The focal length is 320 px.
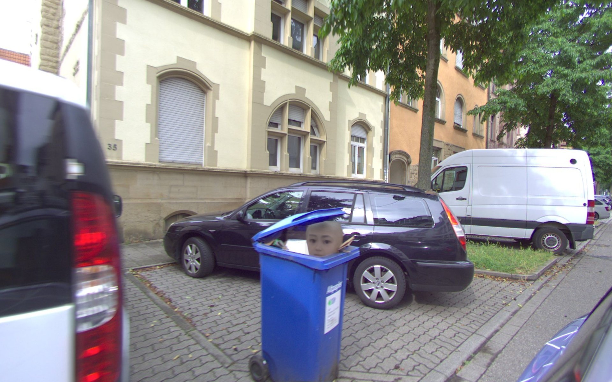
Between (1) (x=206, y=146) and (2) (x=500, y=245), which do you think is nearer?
(1) (x=206, y=146)

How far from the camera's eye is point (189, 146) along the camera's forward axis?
8.06 metres

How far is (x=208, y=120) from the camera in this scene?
27.0ft

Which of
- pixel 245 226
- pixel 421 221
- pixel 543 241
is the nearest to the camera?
pixel 421 221

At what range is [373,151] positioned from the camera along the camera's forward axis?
43.5ft

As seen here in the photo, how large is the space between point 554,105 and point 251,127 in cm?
1727

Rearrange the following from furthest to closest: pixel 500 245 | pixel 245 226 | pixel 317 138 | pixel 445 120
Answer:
pixel 445 120
pixel 317 138
pixel 500 245
pixel 245 226

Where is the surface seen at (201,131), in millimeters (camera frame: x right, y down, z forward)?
(-2625, -1399, 8264)

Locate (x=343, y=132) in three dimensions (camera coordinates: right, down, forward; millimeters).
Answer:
(1558, -2001, 11916)

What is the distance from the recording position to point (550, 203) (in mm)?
7926

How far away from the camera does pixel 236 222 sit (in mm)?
4531

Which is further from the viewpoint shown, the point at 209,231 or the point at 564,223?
the point at 564,223

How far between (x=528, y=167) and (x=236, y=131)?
25.4 feet

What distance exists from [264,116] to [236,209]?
16.6ft

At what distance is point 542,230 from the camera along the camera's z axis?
800 cm

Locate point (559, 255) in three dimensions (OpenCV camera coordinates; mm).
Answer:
(6184, 1587, 7607)

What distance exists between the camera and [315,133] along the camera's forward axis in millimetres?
10910

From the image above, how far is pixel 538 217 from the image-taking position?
800 cm

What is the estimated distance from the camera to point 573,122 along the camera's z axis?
17213mm

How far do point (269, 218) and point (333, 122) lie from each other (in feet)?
24.1

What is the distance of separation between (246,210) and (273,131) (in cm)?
528

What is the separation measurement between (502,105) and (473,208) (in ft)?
30.3

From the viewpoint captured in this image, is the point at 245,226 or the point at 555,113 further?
the point at 555,113
